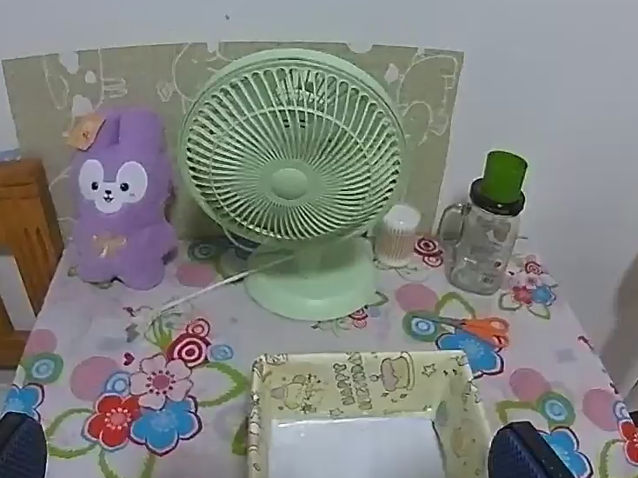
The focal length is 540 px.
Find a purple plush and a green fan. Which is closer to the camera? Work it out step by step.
Purple plush: at (124, 239), depth ≈ 64.1 cm
Green fan: at (293, 144), depth ≈ 45.1 cm
Depths: 45.1 < 64.1
Answer: green fan
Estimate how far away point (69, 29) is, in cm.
57.7
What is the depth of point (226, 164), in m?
0.481
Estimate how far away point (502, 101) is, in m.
0.658
